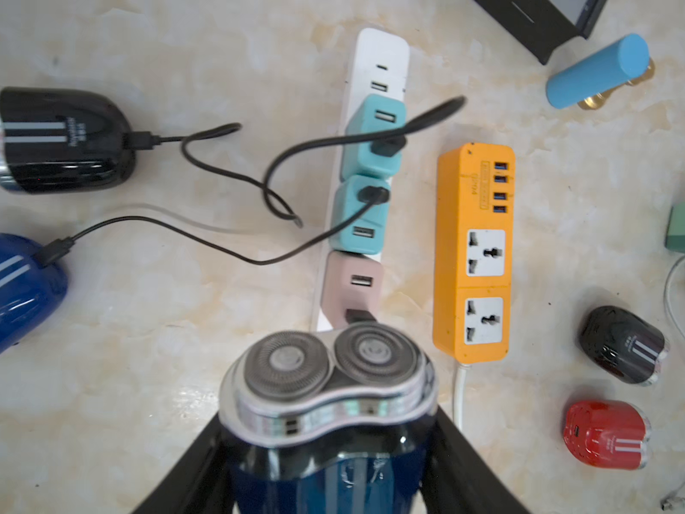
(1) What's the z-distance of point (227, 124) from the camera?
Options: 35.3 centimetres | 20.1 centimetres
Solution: 20.1 centimetres
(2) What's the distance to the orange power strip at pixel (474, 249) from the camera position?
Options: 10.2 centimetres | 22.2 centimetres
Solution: 22.2 centimetres
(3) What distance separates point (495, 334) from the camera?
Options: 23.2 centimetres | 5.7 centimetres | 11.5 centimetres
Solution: 23.2 centimetres
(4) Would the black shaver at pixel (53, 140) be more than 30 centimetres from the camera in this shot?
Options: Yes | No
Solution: No
